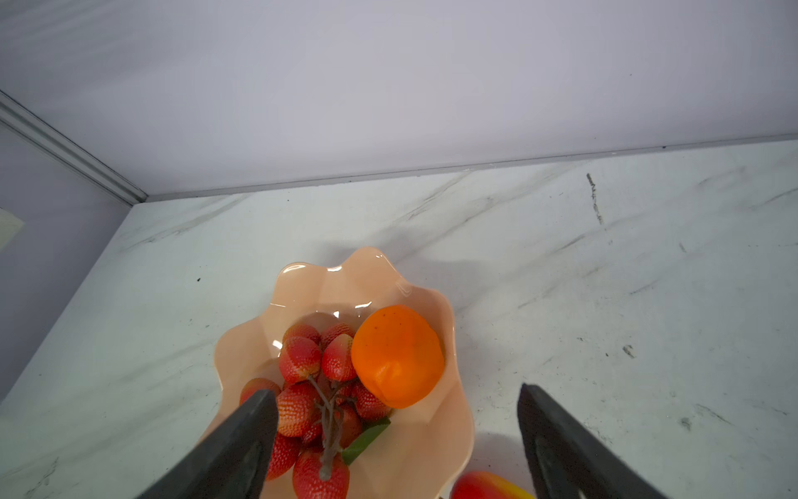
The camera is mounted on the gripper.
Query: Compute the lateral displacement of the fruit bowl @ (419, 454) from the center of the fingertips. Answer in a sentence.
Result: I need to move sideways to line up with the fruit bowl @ (419, 454), and the move is 2.3 cm right.
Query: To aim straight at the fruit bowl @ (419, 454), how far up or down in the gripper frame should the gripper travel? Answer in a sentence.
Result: From the hand camera's perspective, the fruit bowl @ (419, 454) is offset from the gripper centerline by 16.1 cm down.
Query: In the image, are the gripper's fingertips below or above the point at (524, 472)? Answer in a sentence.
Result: In the image, the gripper's fingertips are above the point at (524, 472).
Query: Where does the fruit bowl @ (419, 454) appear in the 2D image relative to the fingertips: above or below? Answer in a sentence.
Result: The fruit bowl @ (419, 454) appears below the fingertips in the 2D image.
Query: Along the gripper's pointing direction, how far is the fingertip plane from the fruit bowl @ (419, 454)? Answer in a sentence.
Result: Only counting the approach direction, the fruit bowl @ (419, 454) is forward of the fingertip plane by 6.9 cm.
